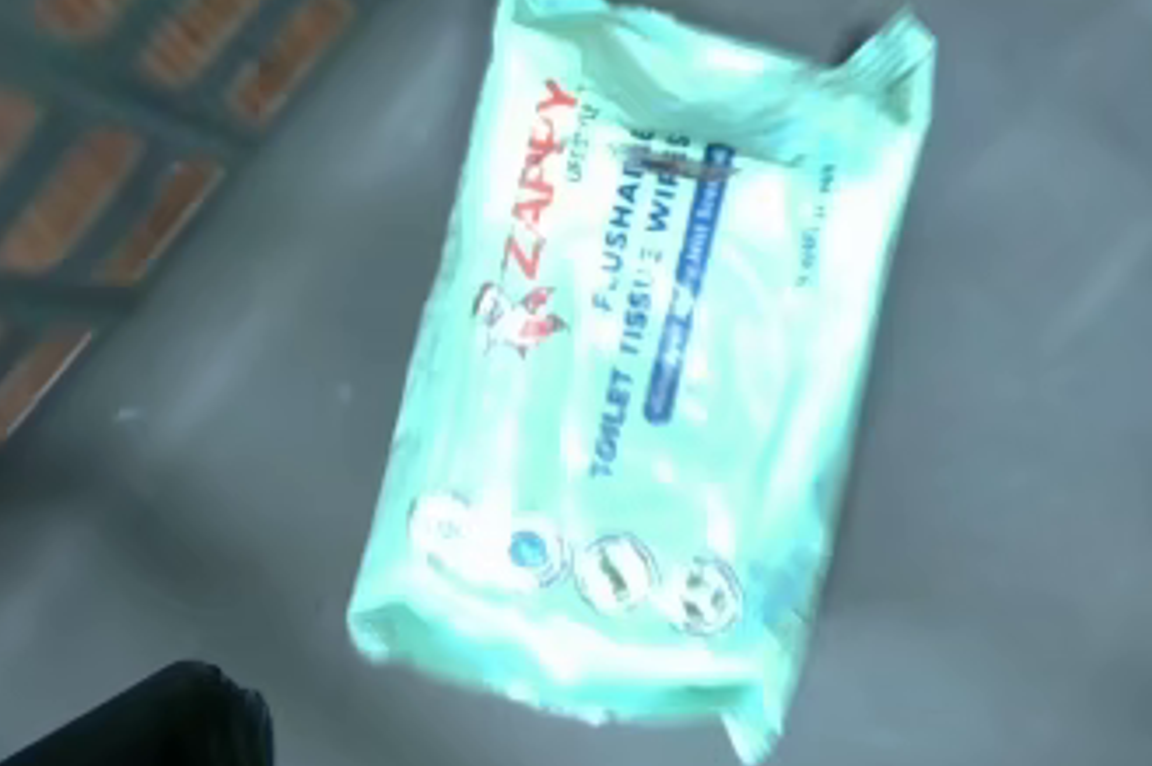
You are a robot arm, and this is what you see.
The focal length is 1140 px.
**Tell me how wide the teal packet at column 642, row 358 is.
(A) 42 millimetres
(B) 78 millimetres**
B

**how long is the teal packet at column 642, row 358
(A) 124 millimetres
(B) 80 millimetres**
A

